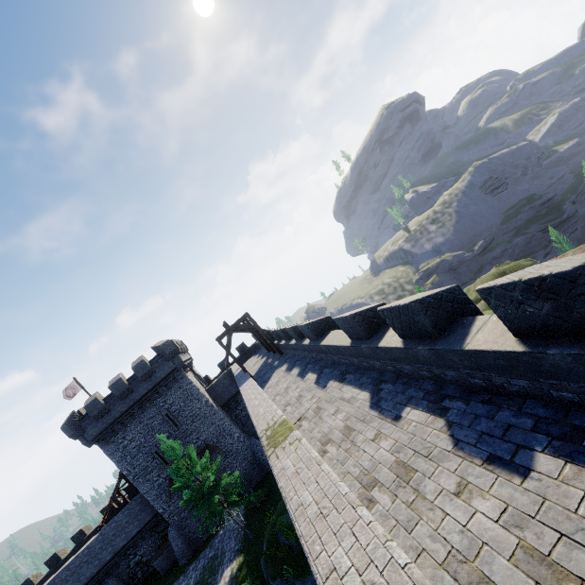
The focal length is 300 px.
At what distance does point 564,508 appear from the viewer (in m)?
3.36

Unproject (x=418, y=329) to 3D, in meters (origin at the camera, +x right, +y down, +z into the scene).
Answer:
(2.72, 0.82, 6.53)

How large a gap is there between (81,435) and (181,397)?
29.4ft

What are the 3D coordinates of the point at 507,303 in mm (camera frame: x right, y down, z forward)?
(3030, 176, 4243)

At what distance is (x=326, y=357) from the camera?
13.6 meters

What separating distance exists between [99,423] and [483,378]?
108ft

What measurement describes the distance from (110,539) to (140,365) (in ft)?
58.3

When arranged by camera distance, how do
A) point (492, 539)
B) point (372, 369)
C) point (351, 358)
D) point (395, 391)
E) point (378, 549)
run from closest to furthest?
point (378, 549) → point (492, 539) → point (395, 391) → point (372, 369) → point (351, 358)

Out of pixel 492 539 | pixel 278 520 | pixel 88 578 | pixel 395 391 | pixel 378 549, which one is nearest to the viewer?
pixel 378 549

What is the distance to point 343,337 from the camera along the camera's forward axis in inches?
442

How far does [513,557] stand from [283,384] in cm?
1340

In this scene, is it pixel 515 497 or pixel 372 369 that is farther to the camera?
pixel 372 369

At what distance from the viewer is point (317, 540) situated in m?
4.12

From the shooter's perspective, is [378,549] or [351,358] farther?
[351,358]

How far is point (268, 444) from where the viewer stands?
26.4ft

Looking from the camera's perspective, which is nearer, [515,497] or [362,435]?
[515,497]

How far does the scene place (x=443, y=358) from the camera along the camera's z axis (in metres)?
5.98

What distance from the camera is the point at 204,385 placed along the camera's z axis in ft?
113

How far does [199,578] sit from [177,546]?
209 inches

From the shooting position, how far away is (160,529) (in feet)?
103

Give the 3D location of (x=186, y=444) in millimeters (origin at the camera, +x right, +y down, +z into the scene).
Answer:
(-10512, 15239, 29954)

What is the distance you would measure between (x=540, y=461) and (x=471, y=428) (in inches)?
48.8

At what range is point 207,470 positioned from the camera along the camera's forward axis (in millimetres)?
23862
